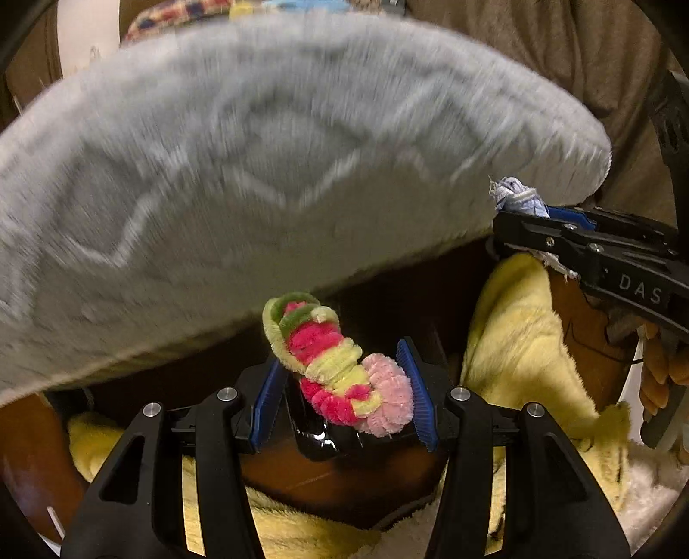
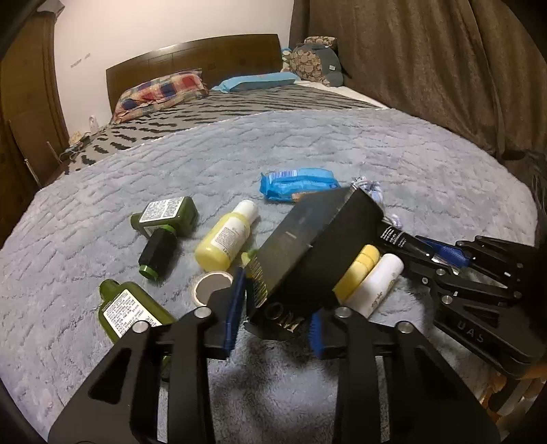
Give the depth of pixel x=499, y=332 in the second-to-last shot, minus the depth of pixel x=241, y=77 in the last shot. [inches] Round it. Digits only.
-31
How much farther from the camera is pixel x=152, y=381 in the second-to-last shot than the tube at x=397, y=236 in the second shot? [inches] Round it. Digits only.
6
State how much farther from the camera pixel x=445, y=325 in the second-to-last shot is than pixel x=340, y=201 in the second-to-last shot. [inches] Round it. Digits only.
14
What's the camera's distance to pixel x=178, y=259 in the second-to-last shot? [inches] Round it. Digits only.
5
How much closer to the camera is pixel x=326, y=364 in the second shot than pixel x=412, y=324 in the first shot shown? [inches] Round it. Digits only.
9
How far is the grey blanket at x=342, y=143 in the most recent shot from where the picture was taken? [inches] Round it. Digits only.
14
